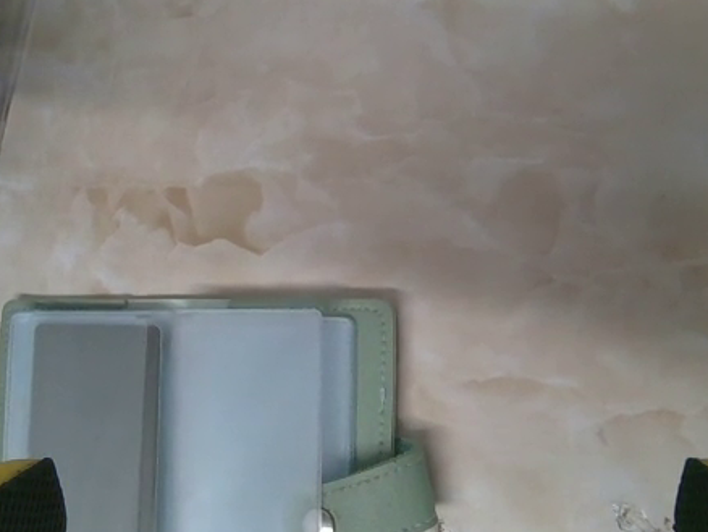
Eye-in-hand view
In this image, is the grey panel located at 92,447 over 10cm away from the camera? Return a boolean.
true
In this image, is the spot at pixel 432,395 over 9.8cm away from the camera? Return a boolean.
true
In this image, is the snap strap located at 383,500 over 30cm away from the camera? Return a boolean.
false
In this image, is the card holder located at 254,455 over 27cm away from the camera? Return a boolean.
false
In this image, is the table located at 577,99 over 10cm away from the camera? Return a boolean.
true
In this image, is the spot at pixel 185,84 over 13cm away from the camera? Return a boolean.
true
